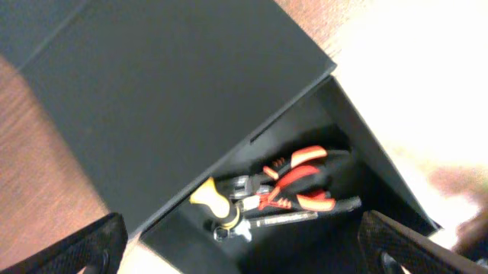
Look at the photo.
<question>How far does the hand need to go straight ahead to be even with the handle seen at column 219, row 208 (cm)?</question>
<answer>10.4 centimetres</answer>
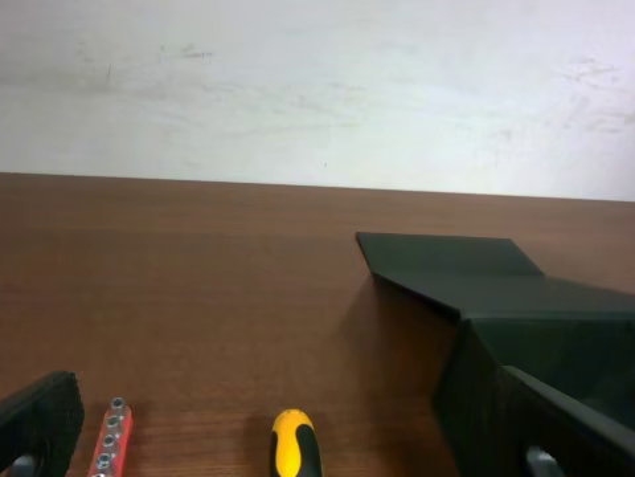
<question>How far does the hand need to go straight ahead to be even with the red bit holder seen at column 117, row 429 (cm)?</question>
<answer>10.7 centimetres</answer>
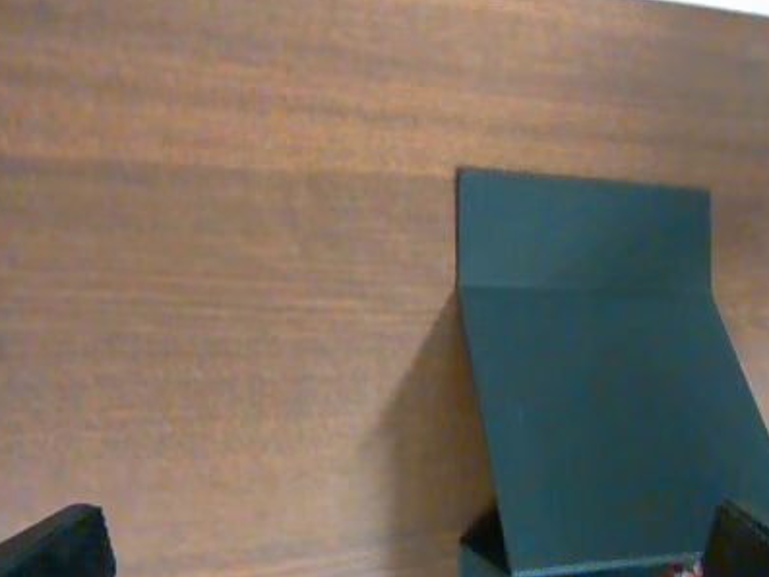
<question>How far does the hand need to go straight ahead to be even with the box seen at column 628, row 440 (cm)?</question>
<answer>24.4 centimetres</answer>
